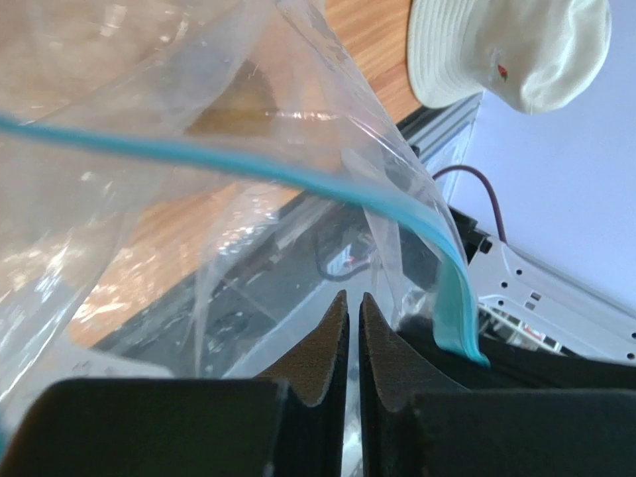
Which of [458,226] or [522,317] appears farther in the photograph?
[458,226]

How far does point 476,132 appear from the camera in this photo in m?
0.70

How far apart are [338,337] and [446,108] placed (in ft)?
1.80

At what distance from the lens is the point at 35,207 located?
21.5 centimetres

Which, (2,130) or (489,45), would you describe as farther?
(489,45)

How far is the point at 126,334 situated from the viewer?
31.0 cm

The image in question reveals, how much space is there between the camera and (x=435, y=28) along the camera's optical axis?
0.40m

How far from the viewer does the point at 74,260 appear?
24.7 cm

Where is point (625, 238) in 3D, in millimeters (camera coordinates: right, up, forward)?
(484, 0, 631)

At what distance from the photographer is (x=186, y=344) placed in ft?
1.22

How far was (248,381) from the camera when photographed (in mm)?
35

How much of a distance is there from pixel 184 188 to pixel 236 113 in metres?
0.06

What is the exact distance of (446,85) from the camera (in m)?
0.49

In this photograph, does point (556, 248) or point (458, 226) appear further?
point (556, 248)

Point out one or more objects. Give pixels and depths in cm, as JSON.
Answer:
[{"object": "bag", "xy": [126, 179], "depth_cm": 24.6}]

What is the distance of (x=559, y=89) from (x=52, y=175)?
17.12 inches

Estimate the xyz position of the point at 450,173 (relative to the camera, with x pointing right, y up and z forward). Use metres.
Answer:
(0.227, 0.111, 0.719)

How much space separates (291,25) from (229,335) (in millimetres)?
276
